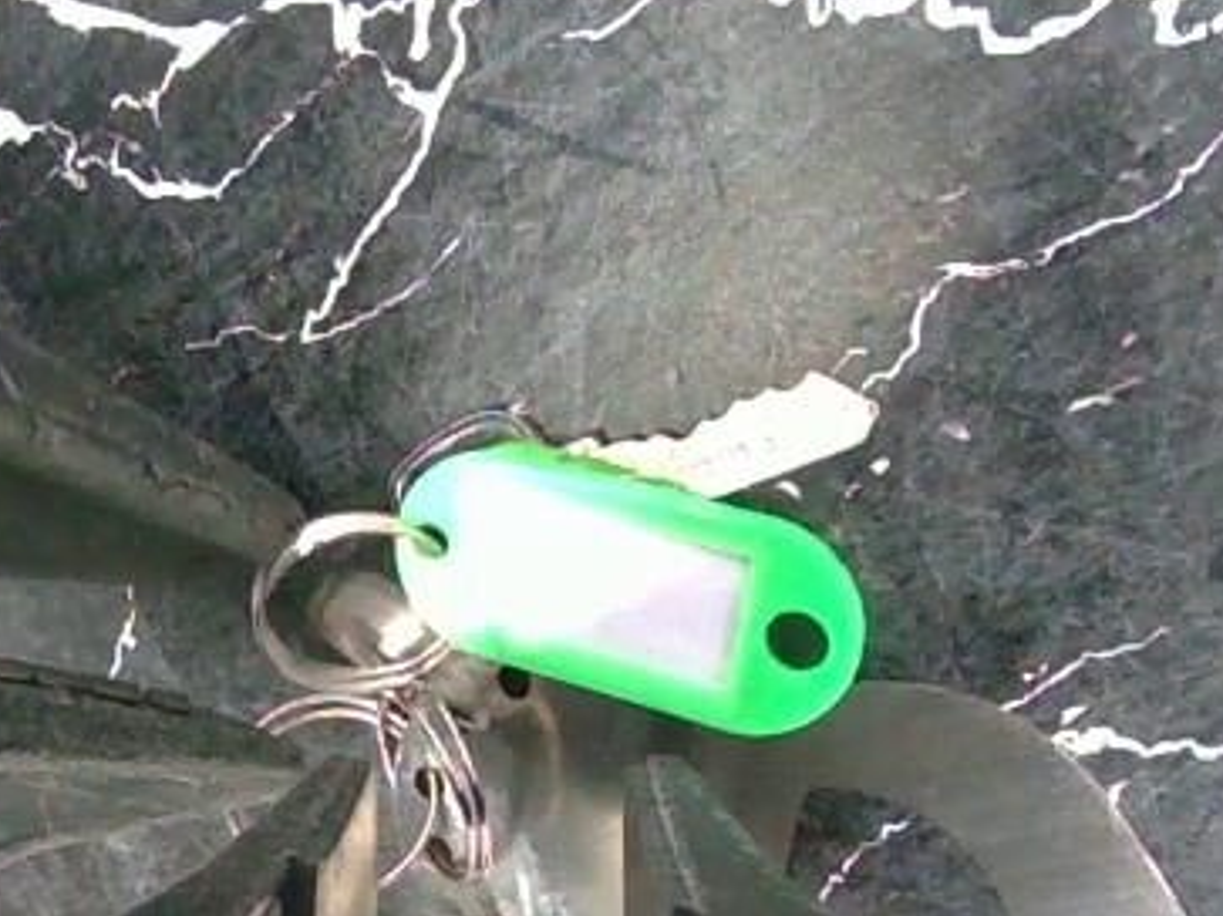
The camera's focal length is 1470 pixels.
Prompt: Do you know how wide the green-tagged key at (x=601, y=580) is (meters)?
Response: ~0.022 meters.

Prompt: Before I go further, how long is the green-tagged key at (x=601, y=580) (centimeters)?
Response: ~4.8 centimeters.

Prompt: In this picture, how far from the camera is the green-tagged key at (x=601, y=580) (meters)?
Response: ~0.144 meters.

